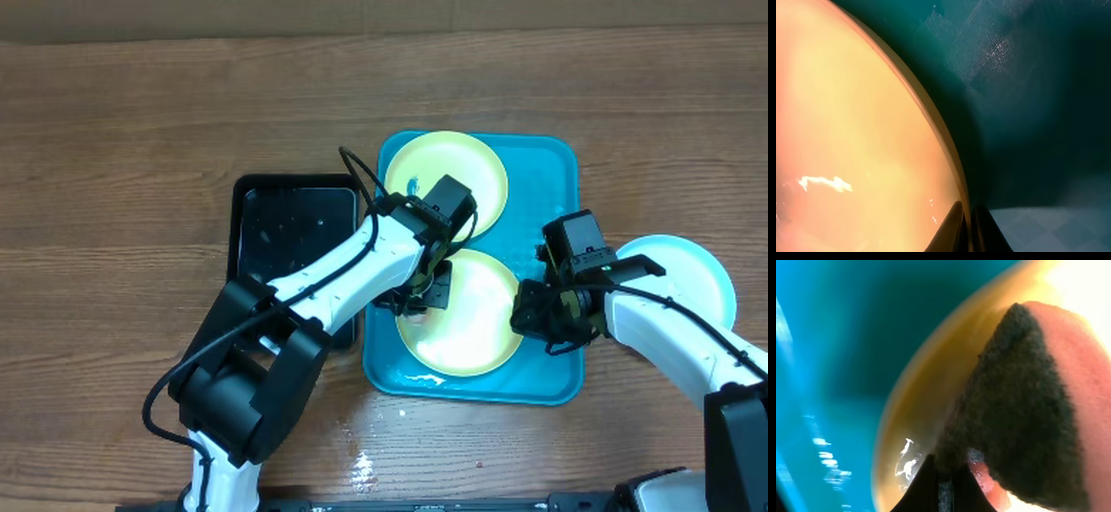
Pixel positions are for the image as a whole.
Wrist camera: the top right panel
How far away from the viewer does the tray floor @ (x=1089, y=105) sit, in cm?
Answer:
approximately 7.2 cm
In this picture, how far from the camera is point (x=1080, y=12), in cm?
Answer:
approximately 6.5 cm
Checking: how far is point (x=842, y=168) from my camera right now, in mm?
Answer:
approximately 120 mm
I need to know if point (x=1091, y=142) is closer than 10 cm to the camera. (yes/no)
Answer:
yes
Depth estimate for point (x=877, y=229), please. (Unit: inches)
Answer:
approximately 5.0 in
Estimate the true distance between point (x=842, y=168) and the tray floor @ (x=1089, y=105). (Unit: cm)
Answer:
approximately 11.0 cm
